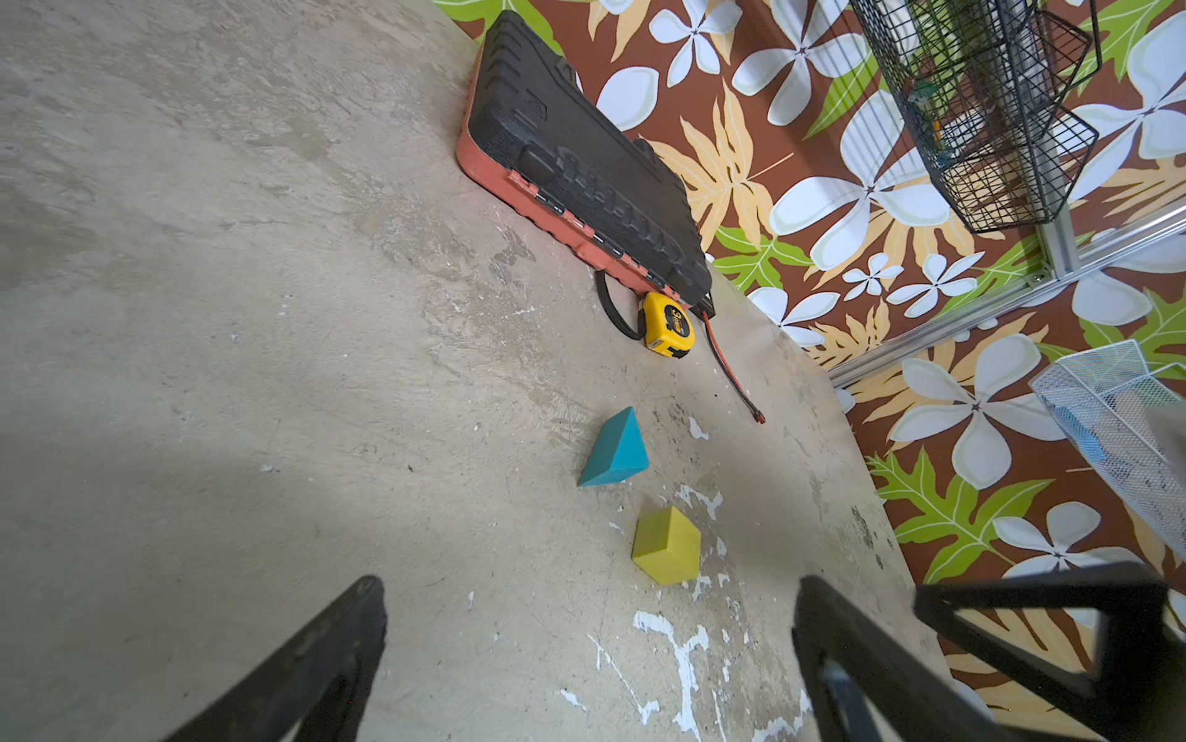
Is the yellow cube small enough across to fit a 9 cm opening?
Yes
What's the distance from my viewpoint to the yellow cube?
That's 24.8 cm.
